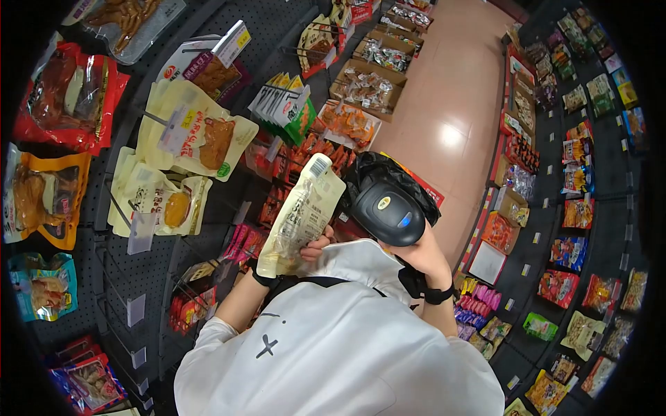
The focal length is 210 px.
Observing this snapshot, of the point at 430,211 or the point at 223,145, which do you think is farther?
the point at 430,211

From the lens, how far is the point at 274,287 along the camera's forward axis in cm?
37.8

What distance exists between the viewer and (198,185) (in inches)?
15.48

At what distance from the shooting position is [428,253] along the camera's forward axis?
0.267 m

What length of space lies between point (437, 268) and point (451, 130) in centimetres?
149.2

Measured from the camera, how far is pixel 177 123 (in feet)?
0.627

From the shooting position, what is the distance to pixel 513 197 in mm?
1099

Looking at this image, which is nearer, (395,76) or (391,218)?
(391,218)

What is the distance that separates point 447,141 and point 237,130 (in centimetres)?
145.6

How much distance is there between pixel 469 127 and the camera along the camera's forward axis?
1.340 metres

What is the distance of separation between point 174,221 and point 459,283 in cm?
139.1

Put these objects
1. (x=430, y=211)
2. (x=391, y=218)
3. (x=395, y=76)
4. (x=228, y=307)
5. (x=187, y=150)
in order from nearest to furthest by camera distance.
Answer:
1. (x=391, y=218)
2. (x=187, y=150)
3. (x=228, y=307)
4. (x=430, y=211)
5. (x=395, y=76)

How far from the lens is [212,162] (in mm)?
354

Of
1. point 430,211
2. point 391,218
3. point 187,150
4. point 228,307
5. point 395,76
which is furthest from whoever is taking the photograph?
point 395,76

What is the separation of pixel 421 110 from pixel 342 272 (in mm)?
1461

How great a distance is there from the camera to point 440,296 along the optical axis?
0.290 meters

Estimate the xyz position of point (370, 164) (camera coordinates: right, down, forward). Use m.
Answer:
(0.138, -0.150, 0.712)

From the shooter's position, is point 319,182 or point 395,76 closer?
point 319,182

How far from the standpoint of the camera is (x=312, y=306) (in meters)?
0.260

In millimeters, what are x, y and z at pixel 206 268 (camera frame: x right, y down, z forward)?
(-447, 218, 654)

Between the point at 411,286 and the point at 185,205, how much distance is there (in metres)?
0.461

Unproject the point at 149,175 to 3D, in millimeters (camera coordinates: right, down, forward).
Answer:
(-297, -55, 254)

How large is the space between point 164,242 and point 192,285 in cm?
27.4
